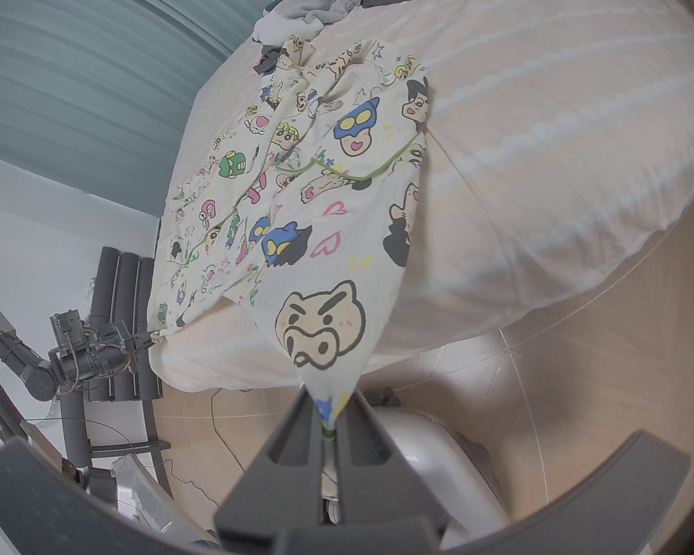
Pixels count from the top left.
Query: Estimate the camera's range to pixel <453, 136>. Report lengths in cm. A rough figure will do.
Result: Approximately 16 cm
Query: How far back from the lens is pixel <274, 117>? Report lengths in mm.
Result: Approximately 253 mm
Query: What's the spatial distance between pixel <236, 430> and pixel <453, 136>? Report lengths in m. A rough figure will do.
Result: Approximately 1.18 m
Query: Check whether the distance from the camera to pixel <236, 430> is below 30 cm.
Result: No
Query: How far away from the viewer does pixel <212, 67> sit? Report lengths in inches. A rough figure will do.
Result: Approximately 35 in
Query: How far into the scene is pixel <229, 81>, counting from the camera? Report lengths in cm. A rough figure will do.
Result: Approximately 54 cm
